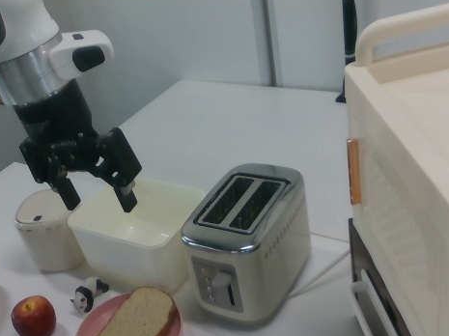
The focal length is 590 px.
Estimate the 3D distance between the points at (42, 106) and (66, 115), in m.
0.027
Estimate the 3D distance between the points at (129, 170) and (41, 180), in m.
0.135
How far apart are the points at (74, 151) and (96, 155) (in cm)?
2.5
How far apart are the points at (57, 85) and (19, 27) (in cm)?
6.8
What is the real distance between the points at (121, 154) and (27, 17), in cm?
17.0
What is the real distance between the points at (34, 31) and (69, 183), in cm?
21.8
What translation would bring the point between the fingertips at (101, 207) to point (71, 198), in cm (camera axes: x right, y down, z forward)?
-4.0, -1.0, 1.8
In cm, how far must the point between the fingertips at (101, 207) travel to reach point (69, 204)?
4.5
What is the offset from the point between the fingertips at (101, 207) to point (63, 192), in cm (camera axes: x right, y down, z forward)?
-4.9, -1.8, 0.6
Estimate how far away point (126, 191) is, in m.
0.672
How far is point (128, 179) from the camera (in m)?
0.647
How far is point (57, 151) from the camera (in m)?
0.675
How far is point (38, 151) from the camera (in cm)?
70.6
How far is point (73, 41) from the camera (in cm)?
60.5
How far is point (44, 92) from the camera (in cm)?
59.8
